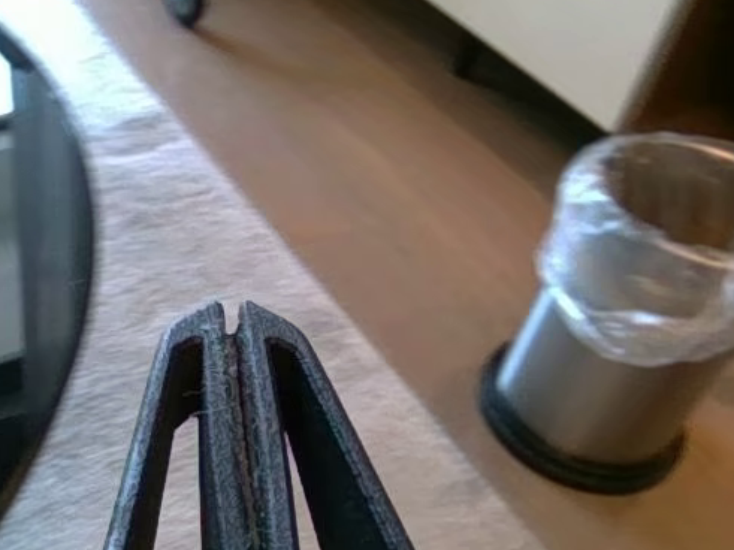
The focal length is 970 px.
Quick one: the grey rug located at (235, 227) or the spot at (17, 224), which is farther out from the camera? Answer: the grey rug located at (235, 227)
Quick one: the spot at (582, 0) or the spot at (719, 481), which is farther out from the camera? Answer: the spot at (582, 0)
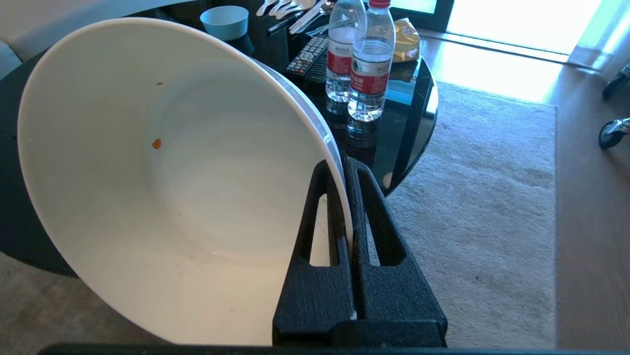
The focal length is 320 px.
Quick one: the spot at (541, 210) or the spot at (600, 47), which is farther out from the camera? Answer: the spot at (600, 47)
Quick one: the spot at (517, 180) or the spot at (442, 55), which is farther out from the camera? Answer: the spot at (442, 55)
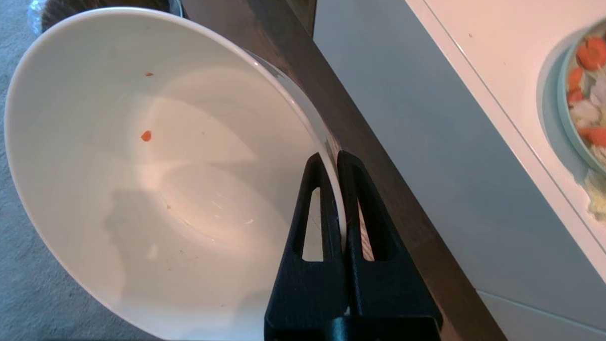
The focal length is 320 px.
Quick one: the spot at (482, 271) or the spot at (525, 296), which is farther out from the camera? Answer: the spot at (482, 271)
Quick one: the spot at (506, 310) or the spot at (471, 42), which is farther out from the camera? Answer: the spot at (506, 310)
